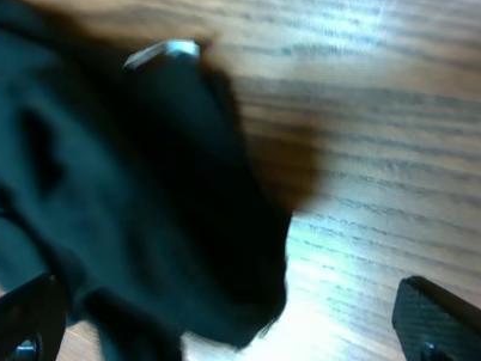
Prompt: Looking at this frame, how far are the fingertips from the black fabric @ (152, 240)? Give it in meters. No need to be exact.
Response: 0.04 m

